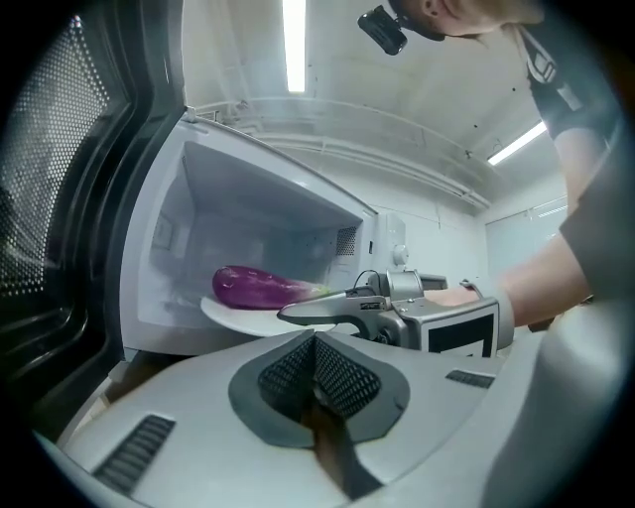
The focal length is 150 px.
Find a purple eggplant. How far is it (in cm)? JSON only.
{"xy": [239, 286], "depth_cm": 13.8}
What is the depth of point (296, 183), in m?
0.175
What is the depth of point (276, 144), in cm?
201.7
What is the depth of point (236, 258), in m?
0.362
